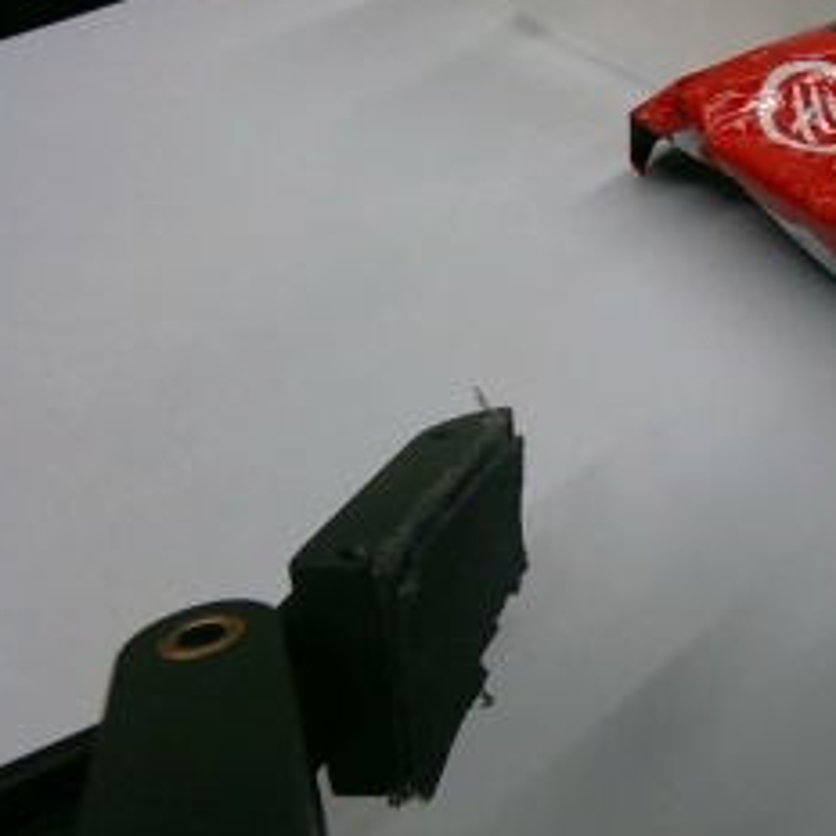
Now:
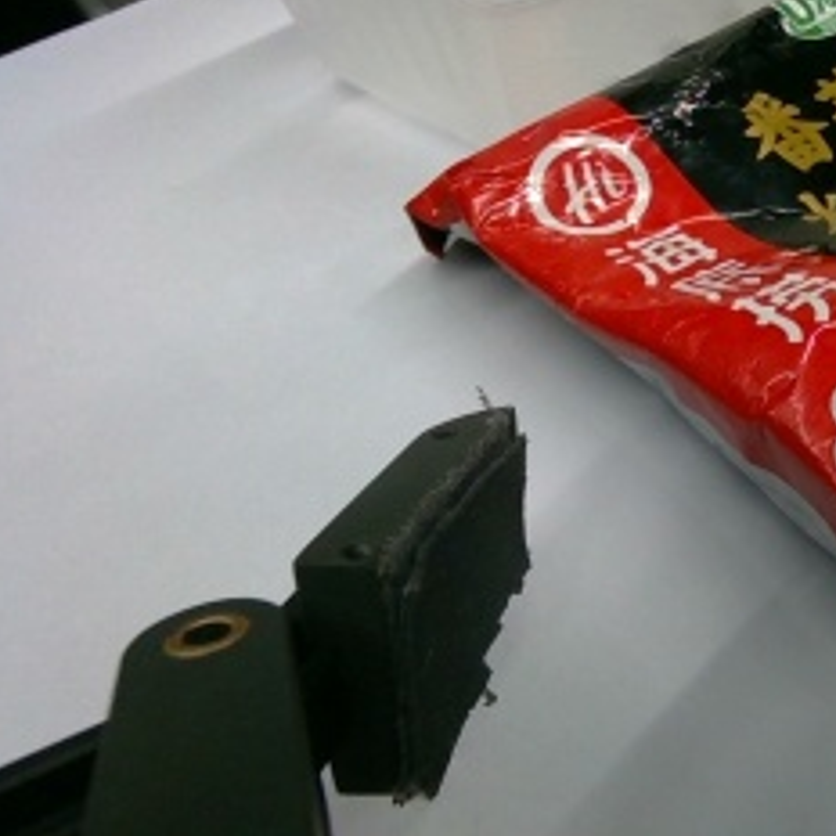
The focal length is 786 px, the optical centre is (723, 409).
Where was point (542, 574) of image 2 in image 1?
[754, 458]
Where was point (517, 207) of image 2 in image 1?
[746, 119]
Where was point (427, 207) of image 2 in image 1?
[653, 113]
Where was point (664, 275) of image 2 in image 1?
out of view
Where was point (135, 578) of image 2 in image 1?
[361, 420]
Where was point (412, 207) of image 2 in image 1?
[638, 113]
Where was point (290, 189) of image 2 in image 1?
[490, 103]
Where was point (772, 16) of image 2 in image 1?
out of view
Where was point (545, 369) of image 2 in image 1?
[748, 280]
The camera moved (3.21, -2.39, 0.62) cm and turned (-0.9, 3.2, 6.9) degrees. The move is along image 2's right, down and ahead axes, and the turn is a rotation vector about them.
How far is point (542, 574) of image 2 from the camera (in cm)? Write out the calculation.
Same point in image 1: (754, 458)
Lens distortion: small
Corrected for the turn = (754, 458) rotated by (0.9, -3.2, -6.9) degrees = (715, 444)
Disparity in x = 715 − 542 = 173 px
Pixels from centre = 715 − 723 = -8 px
Depth = (focal length × move right − pixels from centre × move ahead) / disparity = (786 × 3.21 − (-8) × 0.62) / 173 = (2523.06 − (-4.96)) / 173 = 2528.02 / 173 = 14.6 cm
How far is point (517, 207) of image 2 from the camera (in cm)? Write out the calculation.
Same point in image 1: (746, 119)
Lens distortion: small
Corrected for the turn = (746, 119) rotated by (0.9, -3.2, -6.9) degrees = (666, 107)
Disparity in x = 666 − 517 = 149 px
Pixels from centre = 666 − 723 = -57 px
Depth = (focal length × move right − pixels from centre × move ahead) / disparity = (786 × 3.21 − (-57) × 0.62) / 149 = (2523.06 − (-35.34)) / 149 = 2558.4 / 149 = 17.2 cm
